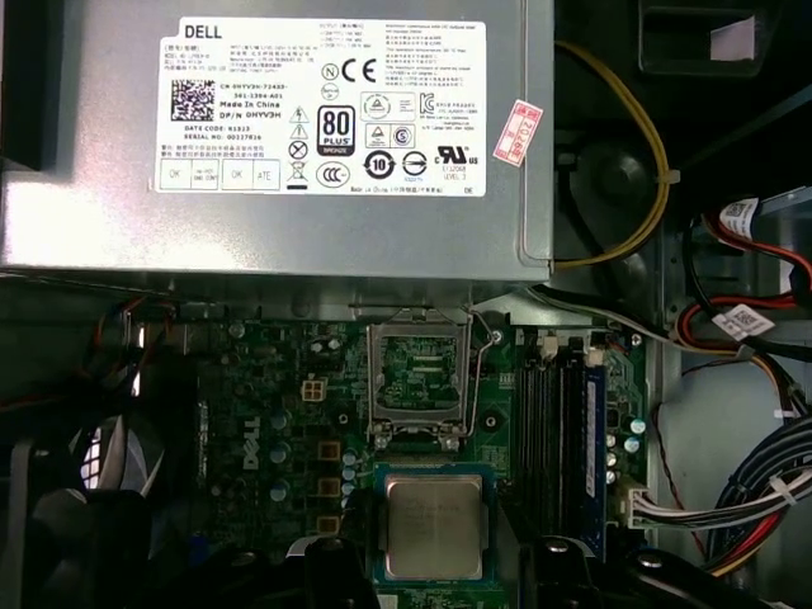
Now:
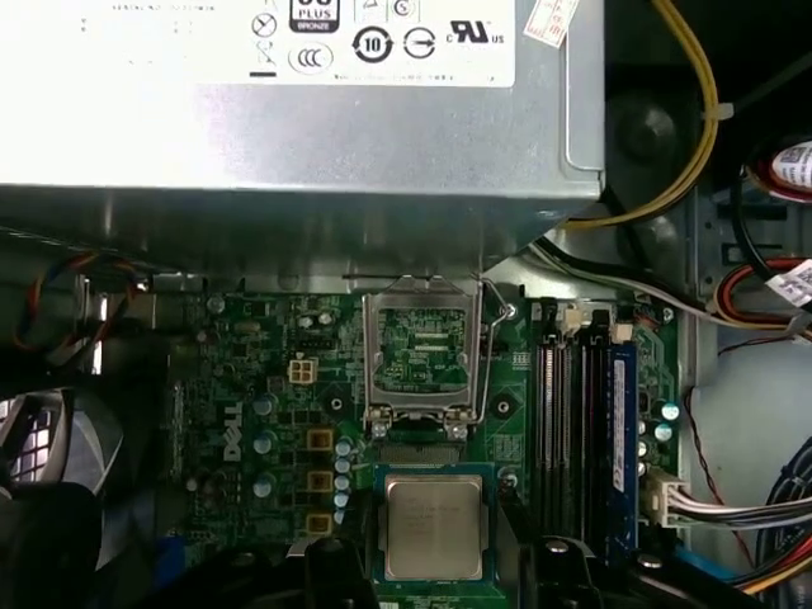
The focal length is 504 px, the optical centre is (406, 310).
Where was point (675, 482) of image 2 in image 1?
[640, 489]
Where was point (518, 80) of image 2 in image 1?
[488, 191]
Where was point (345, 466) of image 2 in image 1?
[351, 474]
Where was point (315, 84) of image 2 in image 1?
[336, 194]
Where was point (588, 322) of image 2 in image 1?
[564, 348]
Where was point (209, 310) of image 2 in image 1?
[231, 335]
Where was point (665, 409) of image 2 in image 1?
[633, 424]
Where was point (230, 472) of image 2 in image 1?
[249, 479]
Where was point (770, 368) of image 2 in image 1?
[729, 387]
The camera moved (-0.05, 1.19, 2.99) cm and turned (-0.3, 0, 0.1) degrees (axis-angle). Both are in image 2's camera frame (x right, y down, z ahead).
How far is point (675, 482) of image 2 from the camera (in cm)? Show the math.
Same point in image 1: (640, 489)
Lens distortion: small
Without the rotation = (640, 489) rotated by (0.3, 0, -0.1) degrees = (640, 486)
Shift in x = 640 - 675 = -35 px
Pixels from centre = 640 - 406 = 234 px
Depth = (focal length * move right - pixels from centre * move ahead) / shift = (504 * (-0.05) - 234 * 2.99) / (-35) = (-25.2 - 699.66) / (-35) = -724.86 / (-35) = 20.7 cm
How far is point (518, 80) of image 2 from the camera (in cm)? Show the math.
Same point in image 1: (488, 191)
Lens distortion: small
Without the rotation = (488, 191) rotated by (0.3, 0, -0.1) degrees = (488, 188)
Shift in y = 188 - 80 = 108 px
Pixels from centre = 188 - 310 = -122 px
Depth = (focal length * move down - pixels from centre * move ahead) / shift = (504 * 1.19 - (-122) * 2.99) / 108 = (599.76 - (-364.78)) / 108 = 964.54 / 108 = 8.9 cm
